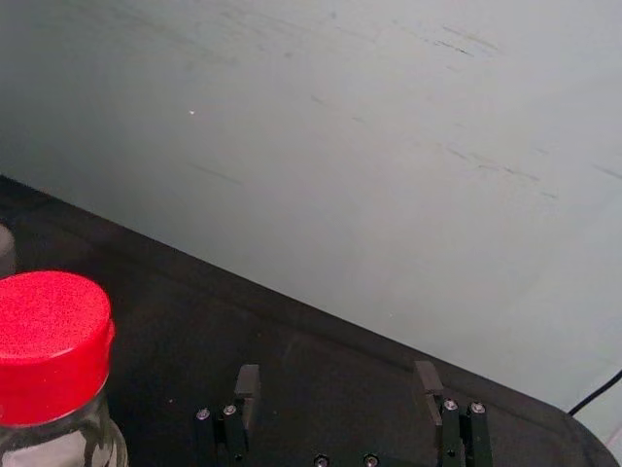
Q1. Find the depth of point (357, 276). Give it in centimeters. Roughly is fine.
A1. Depth: 72 centimeters.

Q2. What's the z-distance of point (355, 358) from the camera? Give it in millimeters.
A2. Close to 341 millimeters.

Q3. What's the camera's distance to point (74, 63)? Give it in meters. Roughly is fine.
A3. I'd say 0.65 meters.

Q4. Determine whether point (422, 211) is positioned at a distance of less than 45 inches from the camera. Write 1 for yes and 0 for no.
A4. 1

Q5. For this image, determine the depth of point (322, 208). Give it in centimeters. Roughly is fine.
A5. It's about 67 centimeters away.

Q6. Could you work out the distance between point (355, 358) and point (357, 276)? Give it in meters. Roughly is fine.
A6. I'd say 0.38 meters.

